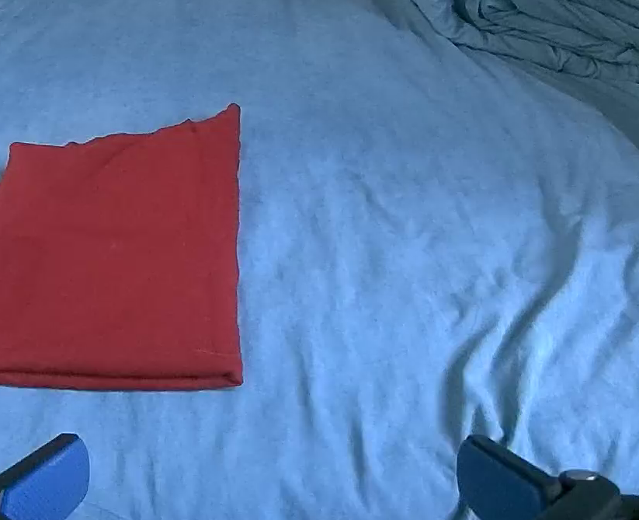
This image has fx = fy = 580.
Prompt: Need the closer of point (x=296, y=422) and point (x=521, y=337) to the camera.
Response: point (x=296, y=422)

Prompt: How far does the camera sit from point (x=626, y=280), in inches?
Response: 18.5

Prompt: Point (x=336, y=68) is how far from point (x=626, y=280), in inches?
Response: 18.1

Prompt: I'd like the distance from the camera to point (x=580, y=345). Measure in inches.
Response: 16.0

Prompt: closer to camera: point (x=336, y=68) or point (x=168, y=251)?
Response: point (x=168, y=251)

